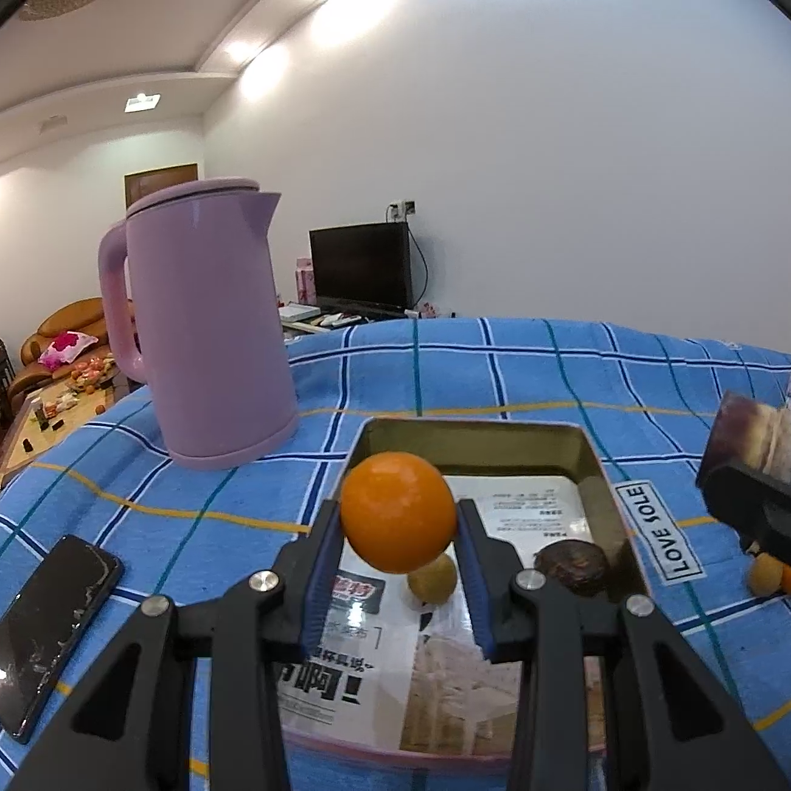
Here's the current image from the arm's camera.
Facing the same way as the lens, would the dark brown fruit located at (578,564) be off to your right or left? right
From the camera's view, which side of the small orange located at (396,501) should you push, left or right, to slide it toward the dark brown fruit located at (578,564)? left
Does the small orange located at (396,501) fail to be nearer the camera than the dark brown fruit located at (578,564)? no
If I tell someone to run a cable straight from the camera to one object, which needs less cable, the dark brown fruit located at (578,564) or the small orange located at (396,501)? the small orange
